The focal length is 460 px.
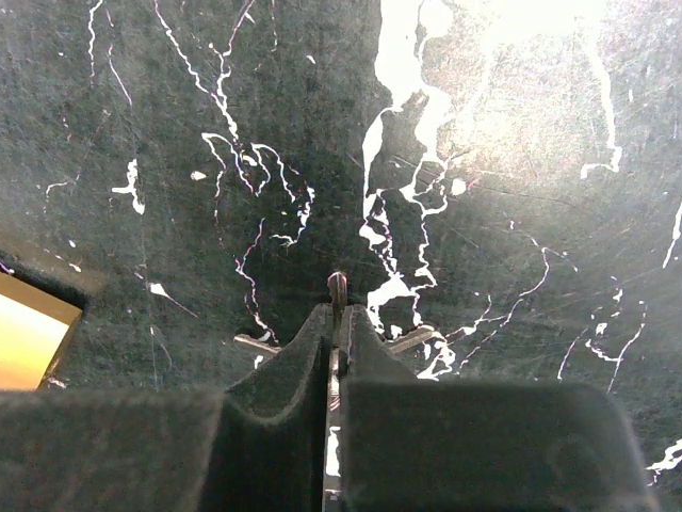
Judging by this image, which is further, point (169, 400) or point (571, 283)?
point (571, 283)

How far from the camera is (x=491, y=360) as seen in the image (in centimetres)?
15.9

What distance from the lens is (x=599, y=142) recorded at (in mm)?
120

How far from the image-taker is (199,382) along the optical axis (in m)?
0.170

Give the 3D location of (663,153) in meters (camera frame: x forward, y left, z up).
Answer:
(0.120, -0.087, 0.028)

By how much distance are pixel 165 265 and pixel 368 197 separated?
66 mm

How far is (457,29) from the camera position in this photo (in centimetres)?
10.8

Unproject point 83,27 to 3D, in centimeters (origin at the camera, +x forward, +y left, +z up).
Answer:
(11.3, 6.1, 5.4)

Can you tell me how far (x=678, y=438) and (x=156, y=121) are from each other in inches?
8.64

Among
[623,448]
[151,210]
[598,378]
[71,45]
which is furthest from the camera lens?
[598,378]

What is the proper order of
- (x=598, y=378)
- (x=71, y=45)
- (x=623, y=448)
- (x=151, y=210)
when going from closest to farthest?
(x=623, y=448)
(x=71, y=45)
(x=151, y=210)
(x=598, y=378)

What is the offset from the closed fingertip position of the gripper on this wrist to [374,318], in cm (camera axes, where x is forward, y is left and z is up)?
(0.3, -1.2, -0.1)

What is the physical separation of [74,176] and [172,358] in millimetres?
69

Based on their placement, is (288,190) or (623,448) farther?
(288,190)

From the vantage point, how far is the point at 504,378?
0.163 m

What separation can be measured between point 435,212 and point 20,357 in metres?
0.134

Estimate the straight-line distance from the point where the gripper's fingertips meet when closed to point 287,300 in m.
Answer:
0.017

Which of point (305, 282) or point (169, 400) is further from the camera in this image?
point (305, 282)

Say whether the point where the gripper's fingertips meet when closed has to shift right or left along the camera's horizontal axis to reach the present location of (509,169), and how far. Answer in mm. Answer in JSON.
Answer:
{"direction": "right", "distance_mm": 47}

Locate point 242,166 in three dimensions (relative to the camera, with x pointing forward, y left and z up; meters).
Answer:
(0.128, 0.027, 0.024)

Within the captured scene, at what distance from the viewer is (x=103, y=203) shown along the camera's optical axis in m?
0.136

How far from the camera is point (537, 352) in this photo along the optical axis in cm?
15.7

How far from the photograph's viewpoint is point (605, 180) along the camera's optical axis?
4.91 inches

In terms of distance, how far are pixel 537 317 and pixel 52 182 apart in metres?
0.152

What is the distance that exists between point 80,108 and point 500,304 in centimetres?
13.3

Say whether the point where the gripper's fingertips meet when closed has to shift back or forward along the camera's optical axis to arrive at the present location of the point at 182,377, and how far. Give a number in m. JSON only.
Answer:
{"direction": "forward", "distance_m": 0.020}

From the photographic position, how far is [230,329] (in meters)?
0.157
